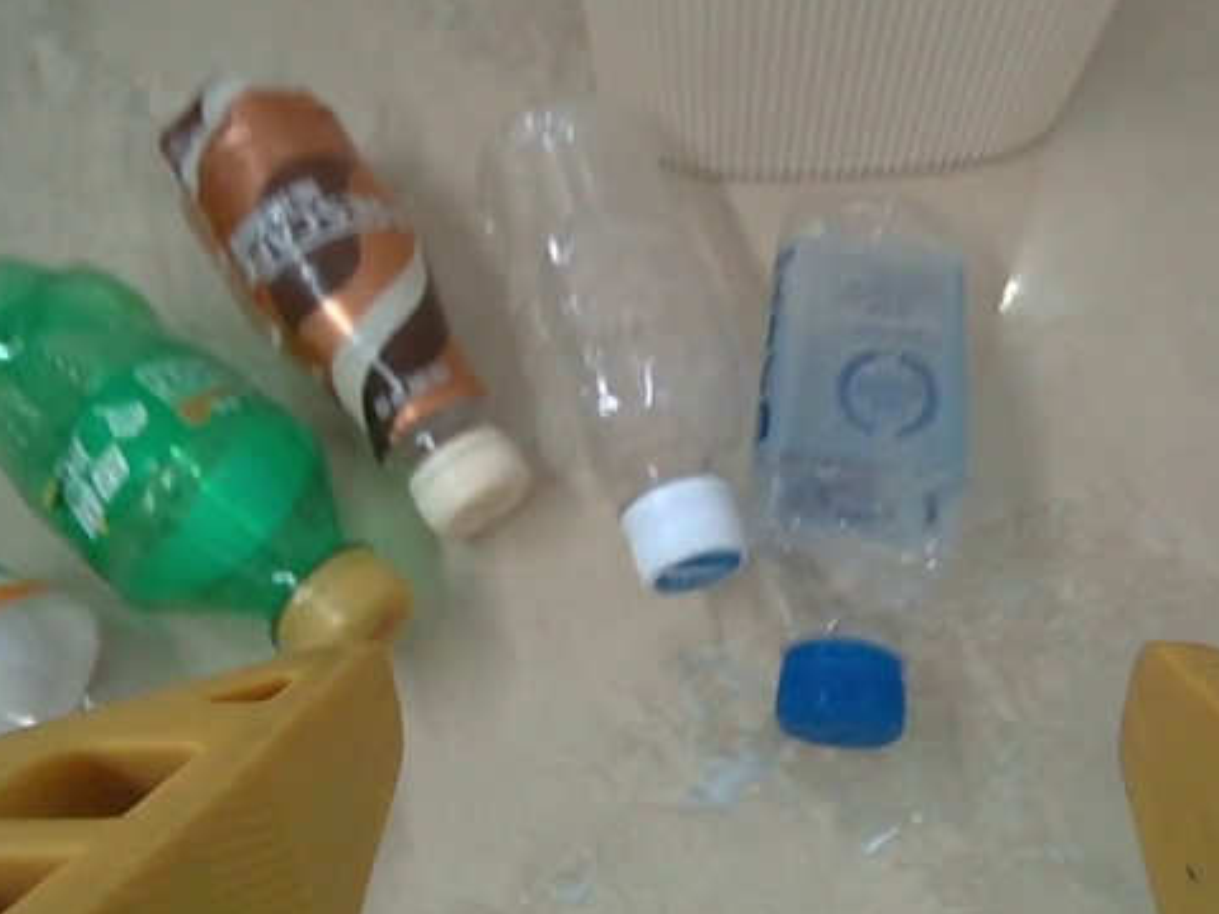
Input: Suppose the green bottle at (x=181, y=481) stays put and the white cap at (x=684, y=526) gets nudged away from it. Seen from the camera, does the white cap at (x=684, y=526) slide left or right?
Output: right
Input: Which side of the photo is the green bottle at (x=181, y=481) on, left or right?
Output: left
